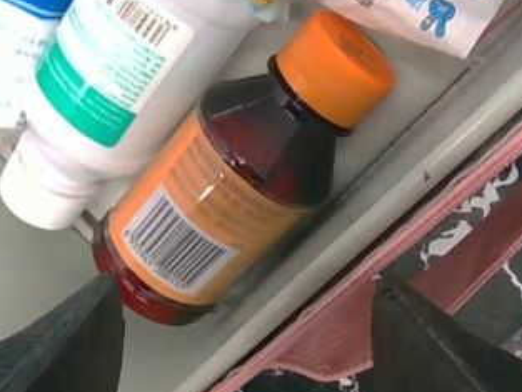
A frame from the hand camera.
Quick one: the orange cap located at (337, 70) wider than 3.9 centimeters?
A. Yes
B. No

B

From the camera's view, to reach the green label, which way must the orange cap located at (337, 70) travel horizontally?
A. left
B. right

A

